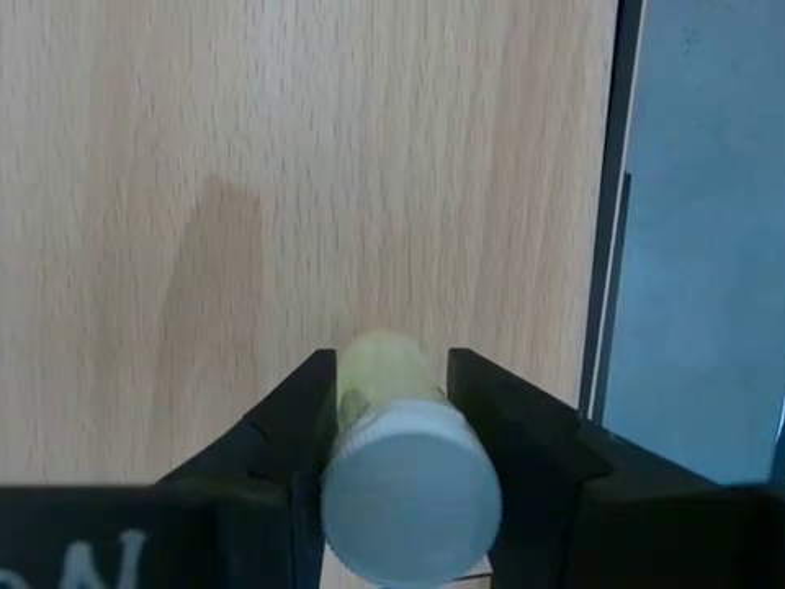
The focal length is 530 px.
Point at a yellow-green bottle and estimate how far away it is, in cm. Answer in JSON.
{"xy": [391, 440], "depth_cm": 7.4}
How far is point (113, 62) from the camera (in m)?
0.12
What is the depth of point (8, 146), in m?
0.12
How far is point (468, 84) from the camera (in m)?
0.13
